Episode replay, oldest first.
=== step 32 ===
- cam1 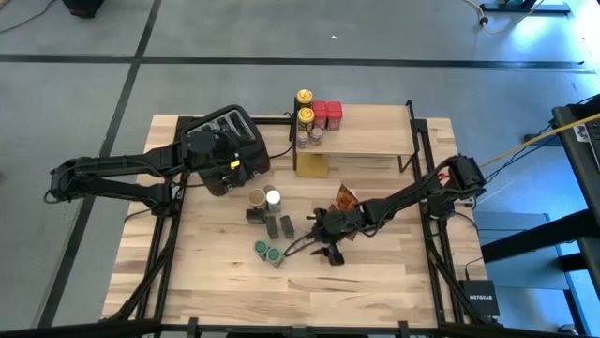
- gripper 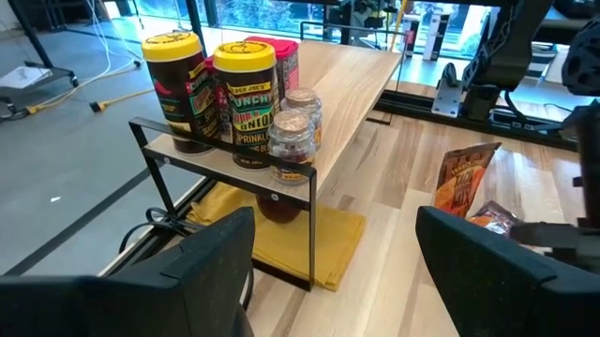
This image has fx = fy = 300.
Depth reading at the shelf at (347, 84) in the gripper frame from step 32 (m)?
about 0.439 m
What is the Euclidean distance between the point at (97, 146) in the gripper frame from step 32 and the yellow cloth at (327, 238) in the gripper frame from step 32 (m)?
about 2.055 m
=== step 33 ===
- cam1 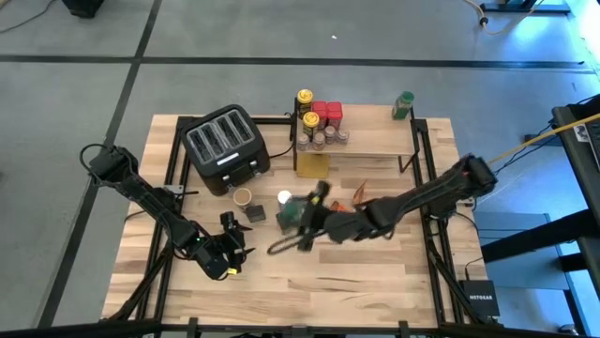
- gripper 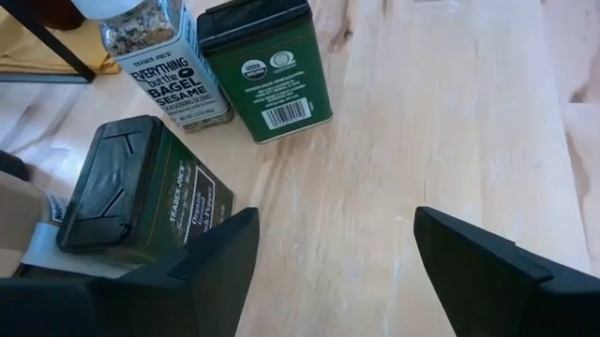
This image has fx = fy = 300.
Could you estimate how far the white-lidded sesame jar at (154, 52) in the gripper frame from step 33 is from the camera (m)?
about 0.168 m
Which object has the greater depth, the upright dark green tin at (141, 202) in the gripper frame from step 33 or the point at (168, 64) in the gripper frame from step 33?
the point at (168, 64) in the gripper frame from step 33
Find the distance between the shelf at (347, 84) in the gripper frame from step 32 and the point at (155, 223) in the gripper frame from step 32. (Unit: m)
about 0.326 m
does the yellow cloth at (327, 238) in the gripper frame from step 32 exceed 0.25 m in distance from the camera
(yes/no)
yes
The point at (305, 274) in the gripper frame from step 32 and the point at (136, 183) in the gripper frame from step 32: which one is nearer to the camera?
the point at (305, 274) in the gripper frame from step 32
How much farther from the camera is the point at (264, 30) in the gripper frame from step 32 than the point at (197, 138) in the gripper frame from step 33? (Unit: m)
3.175 m
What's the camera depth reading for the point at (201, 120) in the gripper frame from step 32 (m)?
about 0.293 m
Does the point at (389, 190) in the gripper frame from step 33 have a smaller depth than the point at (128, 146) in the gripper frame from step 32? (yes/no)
yes
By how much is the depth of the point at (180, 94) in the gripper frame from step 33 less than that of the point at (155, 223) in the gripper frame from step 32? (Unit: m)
0.200 m
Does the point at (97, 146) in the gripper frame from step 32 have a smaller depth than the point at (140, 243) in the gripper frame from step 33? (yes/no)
no
